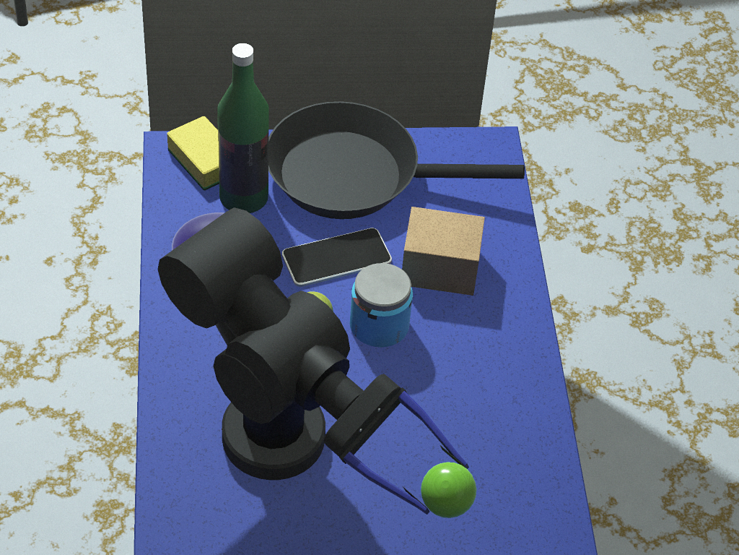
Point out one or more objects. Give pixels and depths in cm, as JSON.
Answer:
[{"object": "bottle", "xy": [243, 138], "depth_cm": 240.3}, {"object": "pan", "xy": [354, 160], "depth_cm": 260.9}]

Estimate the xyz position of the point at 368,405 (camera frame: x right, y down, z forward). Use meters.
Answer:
(-0.001, 0.157, 2.014)

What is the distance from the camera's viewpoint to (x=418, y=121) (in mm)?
3140

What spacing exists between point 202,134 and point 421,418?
764 millimetres

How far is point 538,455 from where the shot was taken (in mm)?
2262

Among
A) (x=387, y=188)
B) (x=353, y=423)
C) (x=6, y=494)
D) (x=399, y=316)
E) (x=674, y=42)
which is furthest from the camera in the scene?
(x=674, y=42)

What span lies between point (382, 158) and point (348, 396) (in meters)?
0.680

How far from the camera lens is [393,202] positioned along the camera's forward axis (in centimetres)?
255.9

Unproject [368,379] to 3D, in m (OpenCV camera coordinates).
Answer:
(-0.002, 0.145, 2.332)

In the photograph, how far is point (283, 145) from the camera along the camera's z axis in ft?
8.534

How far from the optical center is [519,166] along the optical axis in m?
2.520

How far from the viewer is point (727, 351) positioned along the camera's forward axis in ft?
11.703

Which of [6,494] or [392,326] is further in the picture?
[6,494]

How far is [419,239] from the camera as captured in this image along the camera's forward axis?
2404mm

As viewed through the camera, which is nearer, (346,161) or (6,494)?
(346,161)

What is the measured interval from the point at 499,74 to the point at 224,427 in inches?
82.05

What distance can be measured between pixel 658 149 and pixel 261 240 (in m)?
2.095

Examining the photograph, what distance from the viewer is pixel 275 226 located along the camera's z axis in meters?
2.513
